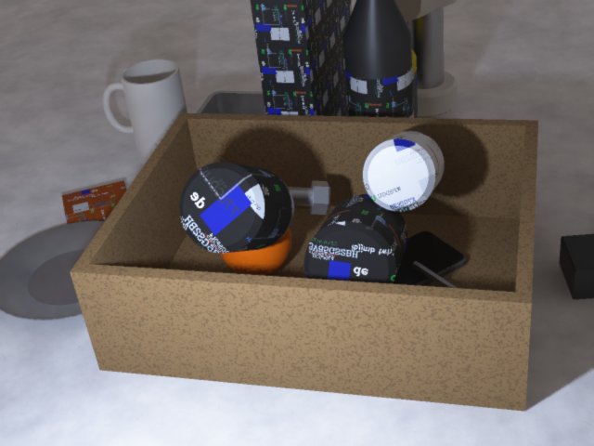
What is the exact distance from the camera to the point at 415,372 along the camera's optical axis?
2.573 ft

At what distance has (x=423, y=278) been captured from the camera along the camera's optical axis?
927mm

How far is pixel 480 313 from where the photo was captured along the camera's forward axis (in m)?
0.731

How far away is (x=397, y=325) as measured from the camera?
0.759 m

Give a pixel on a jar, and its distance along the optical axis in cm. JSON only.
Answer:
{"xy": [235, 207], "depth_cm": 80.7}

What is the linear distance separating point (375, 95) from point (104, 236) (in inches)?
13.71

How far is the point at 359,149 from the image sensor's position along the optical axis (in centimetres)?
100.6

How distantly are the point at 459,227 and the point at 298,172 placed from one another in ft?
0.633

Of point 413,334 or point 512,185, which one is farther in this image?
point 512,185

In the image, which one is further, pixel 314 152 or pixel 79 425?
pixel 314 152

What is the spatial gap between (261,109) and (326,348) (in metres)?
0.531

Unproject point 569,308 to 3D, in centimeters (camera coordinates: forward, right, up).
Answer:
(88.3, 26.5, -8.3)

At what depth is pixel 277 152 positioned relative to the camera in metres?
1.033

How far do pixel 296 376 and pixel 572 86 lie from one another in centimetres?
66.7

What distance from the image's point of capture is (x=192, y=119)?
3.393ft

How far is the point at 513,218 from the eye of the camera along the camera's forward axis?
1011 mm

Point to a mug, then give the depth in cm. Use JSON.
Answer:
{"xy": [148, 101], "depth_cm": 115.8}

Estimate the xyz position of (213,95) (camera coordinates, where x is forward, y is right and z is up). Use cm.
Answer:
(124.4, -11.4, 17.5)
